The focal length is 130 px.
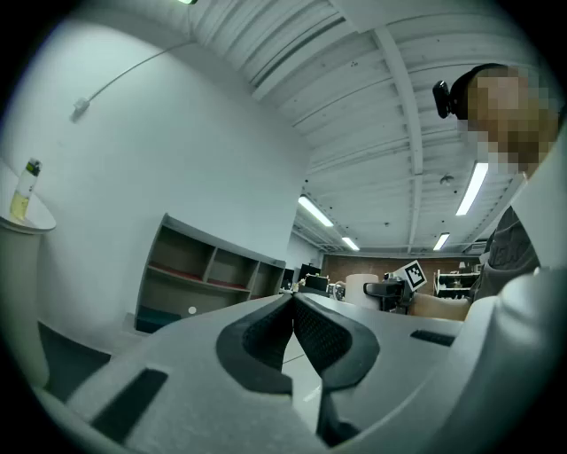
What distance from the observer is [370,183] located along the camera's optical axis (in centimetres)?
197.2

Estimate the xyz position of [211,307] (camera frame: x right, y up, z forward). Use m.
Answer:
(-0.502, -0.545, 0.759)

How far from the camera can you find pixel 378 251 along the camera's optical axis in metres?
4.810

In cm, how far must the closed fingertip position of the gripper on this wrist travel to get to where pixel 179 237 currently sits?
85.5

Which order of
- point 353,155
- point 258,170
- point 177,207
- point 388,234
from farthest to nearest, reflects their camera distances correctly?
1. point 388,234
2. point 353,155
3. point 258,170
4. point 177,207

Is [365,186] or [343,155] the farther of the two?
[365,186]

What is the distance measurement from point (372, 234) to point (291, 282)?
2999 millimetres

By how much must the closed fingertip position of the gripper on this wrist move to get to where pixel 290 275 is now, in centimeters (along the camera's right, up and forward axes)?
(13.5, -138.5, 372.1)

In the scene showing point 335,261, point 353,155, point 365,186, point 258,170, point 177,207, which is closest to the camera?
point 177,207

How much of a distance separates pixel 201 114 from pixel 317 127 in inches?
51.94

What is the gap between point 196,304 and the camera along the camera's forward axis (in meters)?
0.695

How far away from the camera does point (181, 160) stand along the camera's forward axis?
678 mm

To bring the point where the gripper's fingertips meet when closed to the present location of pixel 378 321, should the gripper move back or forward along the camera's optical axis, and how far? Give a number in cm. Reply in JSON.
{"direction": "back", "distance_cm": 4.8}

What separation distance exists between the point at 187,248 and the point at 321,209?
10.241 feet

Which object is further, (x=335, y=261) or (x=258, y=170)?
(x=335, y=261)

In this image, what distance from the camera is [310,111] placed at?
4.141ft

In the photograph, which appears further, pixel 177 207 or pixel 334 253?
pixel 334 253

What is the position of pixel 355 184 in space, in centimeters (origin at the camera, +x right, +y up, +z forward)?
(126.8, 76.0, 219.3)

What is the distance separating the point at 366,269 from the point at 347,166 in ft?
15.479

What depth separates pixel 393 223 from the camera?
2.939m

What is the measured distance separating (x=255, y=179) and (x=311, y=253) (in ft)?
16.191

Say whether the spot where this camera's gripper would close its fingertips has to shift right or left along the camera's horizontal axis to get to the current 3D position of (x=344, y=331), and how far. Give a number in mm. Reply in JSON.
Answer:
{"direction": "right", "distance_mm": 24}

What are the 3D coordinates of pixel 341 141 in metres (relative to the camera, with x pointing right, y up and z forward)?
(0.748, 1.141, 1.528)

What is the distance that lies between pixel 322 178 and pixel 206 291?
2368 millimetres

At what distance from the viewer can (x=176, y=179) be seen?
2.194ft

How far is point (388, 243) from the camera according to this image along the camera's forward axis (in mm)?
4140

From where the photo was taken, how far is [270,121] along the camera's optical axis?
4.007ft
